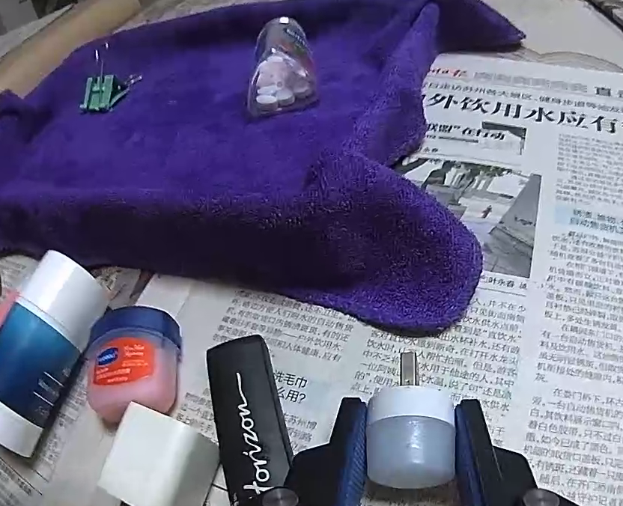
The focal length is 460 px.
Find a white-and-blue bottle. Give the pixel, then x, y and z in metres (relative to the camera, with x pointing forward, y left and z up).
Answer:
(35, 340), at (0.147, 0.104, -0.028)

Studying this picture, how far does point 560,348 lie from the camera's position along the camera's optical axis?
12.9cm

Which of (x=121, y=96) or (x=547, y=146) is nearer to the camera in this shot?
(x=547, y=146)

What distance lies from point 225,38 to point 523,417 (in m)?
0.33

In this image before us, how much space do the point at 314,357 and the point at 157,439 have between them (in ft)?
0.19

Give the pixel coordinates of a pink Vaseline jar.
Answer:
[136, 367]

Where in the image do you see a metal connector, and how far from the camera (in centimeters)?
(409,369), 13.2 centimeters

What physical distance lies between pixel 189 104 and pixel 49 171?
0.11m

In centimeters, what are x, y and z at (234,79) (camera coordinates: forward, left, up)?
(29.1, 5.5, 11.5)

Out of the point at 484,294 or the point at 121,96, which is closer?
the point at 484,294

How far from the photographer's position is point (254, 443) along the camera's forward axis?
0.401ft

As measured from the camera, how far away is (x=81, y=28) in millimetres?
496

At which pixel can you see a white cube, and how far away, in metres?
[159,460], 0.111 metres

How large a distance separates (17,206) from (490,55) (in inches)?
11.38

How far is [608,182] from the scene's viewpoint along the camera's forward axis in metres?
0.17

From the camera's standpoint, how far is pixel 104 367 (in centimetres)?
14.3

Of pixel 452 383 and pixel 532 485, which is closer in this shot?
pixel 532 485

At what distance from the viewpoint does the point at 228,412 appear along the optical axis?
0.13 m

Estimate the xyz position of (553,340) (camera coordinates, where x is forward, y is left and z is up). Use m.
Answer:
(0.131, -0.077, -0.028)

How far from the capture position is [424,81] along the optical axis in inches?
9.84

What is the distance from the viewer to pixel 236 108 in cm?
26.3
